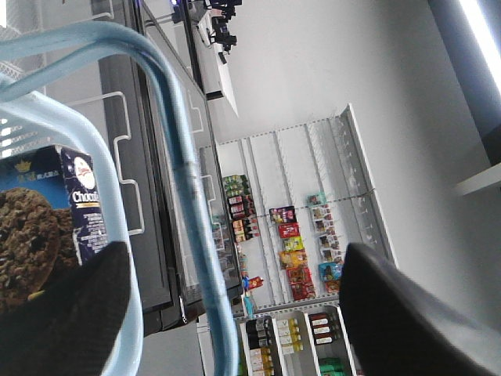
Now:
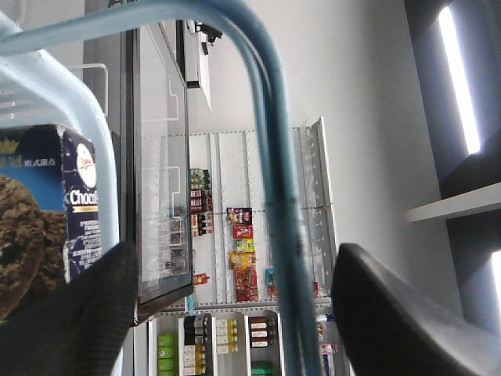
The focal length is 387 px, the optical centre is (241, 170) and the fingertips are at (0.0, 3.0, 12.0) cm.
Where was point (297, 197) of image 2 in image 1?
[190, 162]
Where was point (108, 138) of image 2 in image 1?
[106, 151]
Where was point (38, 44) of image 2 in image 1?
[28, 88]
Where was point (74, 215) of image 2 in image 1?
[78, 209]
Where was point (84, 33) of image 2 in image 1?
[65, 70]
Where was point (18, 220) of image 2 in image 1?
[39, 219]
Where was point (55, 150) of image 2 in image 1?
[56, 164]
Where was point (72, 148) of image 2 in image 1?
[70, 161]
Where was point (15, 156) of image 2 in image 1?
[30, 172]
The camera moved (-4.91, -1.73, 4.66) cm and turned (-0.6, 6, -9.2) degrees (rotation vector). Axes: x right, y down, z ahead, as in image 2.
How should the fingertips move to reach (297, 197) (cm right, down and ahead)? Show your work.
In image 1: (190, 162)
Lens distortion: small
With the camera's turn undone = (190, 162) rotated by (0.6, -6, 9.2) degrees = (151, 146)
Shift in x = 151 - 297 = -146 px
Pixels from centre = 151 - 241 = -90 px
Depth = (focal length * move right - pixels from centre * move ahead) / shift = (387 * (-4.91) - (-90) * 4.66) / (-146) = (-1900.17 - (-419.4)) / (-146) = -1480.77 / (-146) = 10.1 cm
Right of the camera = (x - centre x) * depth / focal length = (297 - 241) * 10.1 / 387 = 1.5 cm
Down from the camera = (y - centre y) * depth / focal length = (197 - 170) * 10.1 / 387 = 0.7 cm
Offset = (right, down, depth) - fingertips = (1.5, 0.7, 10.1) - (0.0, 3.0, 12.0) = (1.5, -2.3, -1.9) cm
If I closed now, would that point be between the fingertips? no
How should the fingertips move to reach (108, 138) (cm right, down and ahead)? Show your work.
In image 1: (106, 151)
Lens distortion: small
With the camera's turn undone = (106, 151) rotated by (0.6, -6, 9.2) degrees = (64, 120)
Shift in x = 64 - 108 = -44 px
Pixels from centre = 64 - 241 = -177 px
Depth = (focal length * move right - pixels from centre * move ahead) / shift = (387 * (-4.91) - (-177) * 4.66) / (-44) = (-1900.17 - (-824.82)) / (-44) = -1075.35 / (-44) = 24.4 cm
Right of the camera = (x - centre x) * depth / focal length = (108 - 241) * 24.4 / 387 = -8.4 cm
Down from the camera = (y - centre y) * depth / focal length = (138 - 170) * 24.4 / 387 = -2.0 cm
Offset = (right, down, depth) - fingertips = (-8.4, -2.0, 24.4) - (0.0, 3.0, 12.0) = (-8.4, -5.0, 12.4) cm
If I closed now, would that point be between the fingertips? no
